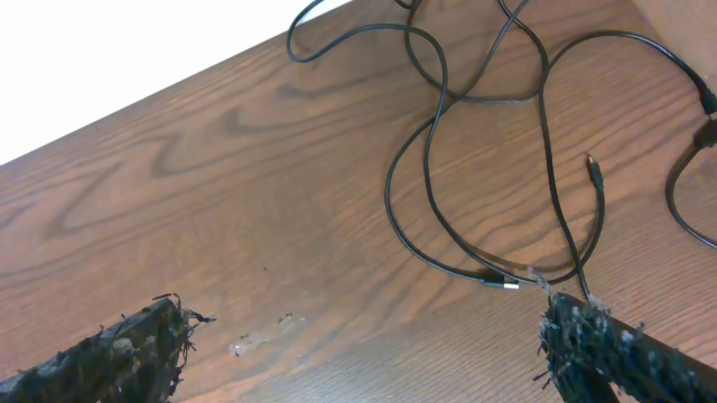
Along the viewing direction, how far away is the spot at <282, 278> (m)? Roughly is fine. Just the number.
0.37
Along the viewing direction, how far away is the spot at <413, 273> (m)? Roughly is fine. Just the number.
0.36
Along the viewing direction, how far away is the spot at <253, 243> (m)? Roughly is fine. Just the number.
0.38
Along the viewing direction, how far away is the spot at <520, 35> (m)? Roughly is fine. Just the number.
0.40
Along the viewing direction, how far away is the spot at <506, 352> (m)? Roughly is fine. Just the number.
0.34
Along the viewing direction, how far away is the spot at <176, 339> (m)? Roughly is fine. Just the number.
0.09
